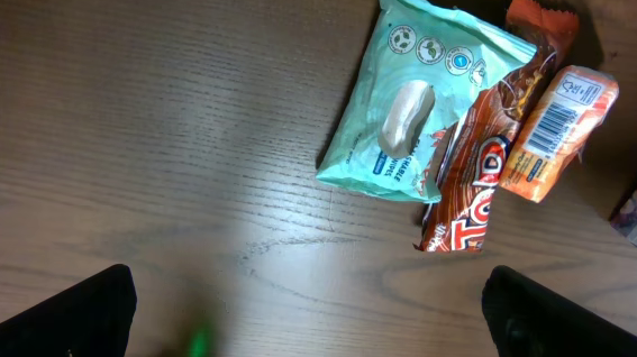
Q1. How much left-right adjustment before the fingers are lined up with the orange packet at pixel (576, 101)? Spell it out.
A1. right by one hundred forty-nine millimetres

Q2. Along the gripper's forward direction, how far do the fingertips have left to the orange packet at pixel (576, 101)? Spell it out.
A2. one hundred twenty-two millimetres

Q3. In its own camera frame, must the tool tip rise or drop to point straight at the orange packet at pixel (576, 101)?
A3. up

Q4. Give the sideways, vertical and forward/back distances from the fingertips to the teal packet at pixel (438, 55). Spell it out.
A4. right by sixty-five millimetres, then up by thirty-eight millimetres, then forward by one hundred twelve millimetres

